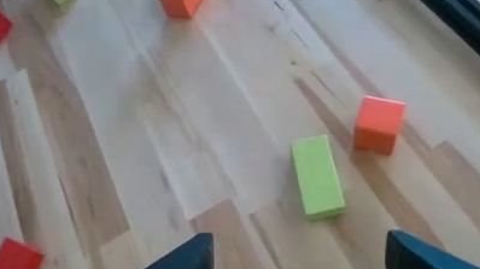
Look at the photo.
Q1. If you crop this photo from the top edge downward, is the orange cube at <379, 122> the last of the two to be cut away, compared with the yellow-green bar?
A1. no

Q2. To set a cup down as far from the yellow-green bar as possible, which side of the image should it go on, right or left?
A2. left

